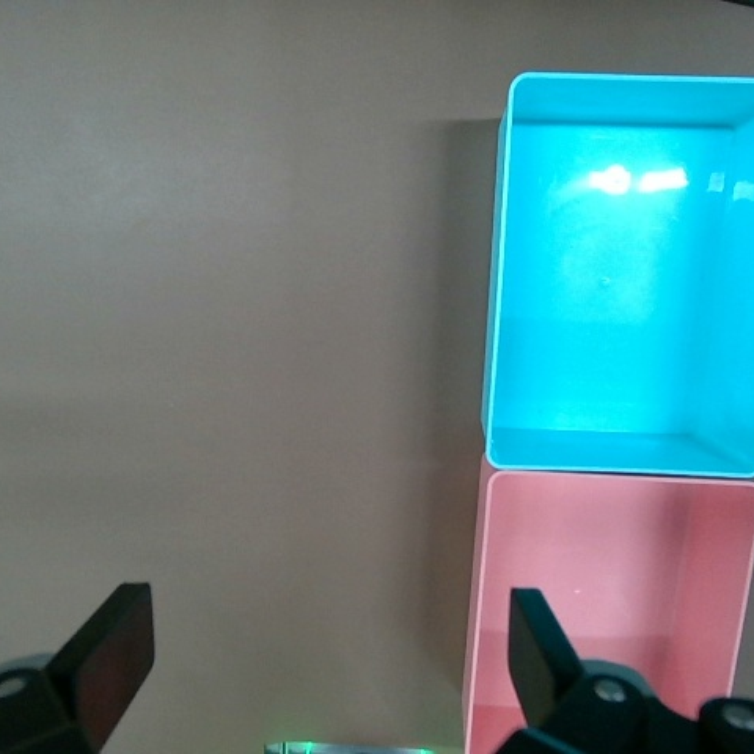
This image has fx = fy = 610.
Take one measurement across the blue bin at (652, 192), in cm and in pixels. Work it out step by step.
Real span ≈ 32.3 cm
Edge pixels: (638, 472), (663, 77)
Span in the image = √((663 − 638)² + (472 − 77)²) = 396 px
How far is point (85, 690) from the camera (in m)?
0.116
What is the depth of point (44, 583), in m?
0.666
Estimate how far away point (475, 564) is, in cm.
61.9
